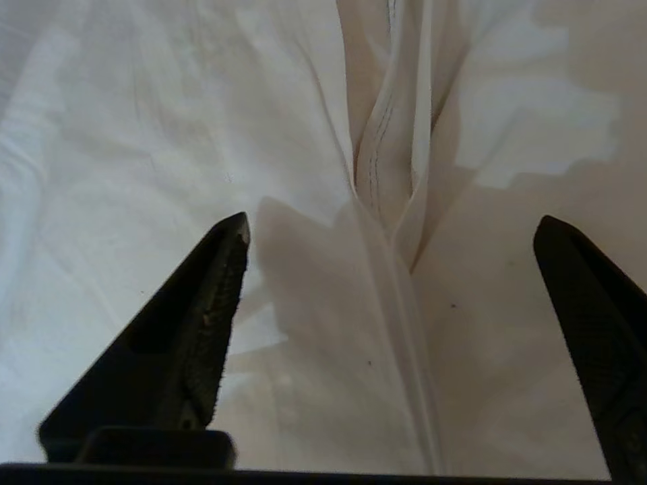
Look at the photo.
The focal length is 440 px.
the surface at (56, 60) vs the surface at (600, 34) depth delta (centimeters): 10.0
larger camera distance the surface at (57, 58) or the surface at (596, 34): surface at (57, 58)
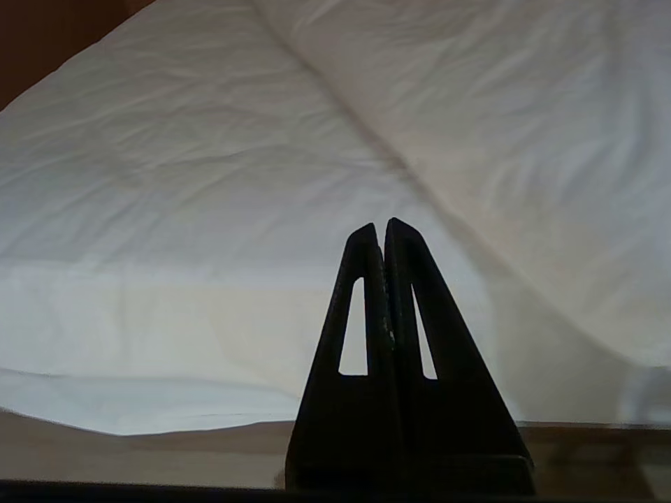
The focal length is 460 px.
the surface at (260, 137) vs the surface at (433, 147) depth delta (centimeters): 18.6
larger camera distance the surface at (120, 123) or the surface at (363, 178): surface at (120, 123)
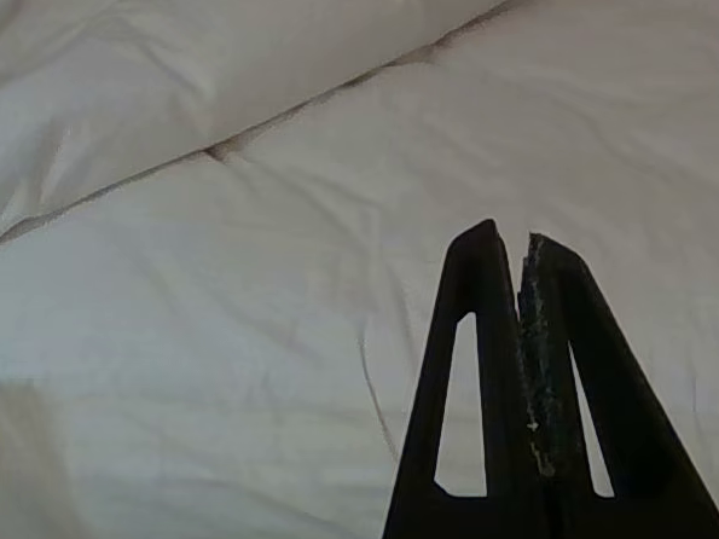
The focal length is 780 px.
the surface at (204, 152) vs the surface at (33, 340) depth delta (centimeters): 8.3
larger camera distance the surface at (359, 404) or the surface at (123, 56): surface at (123, 56)
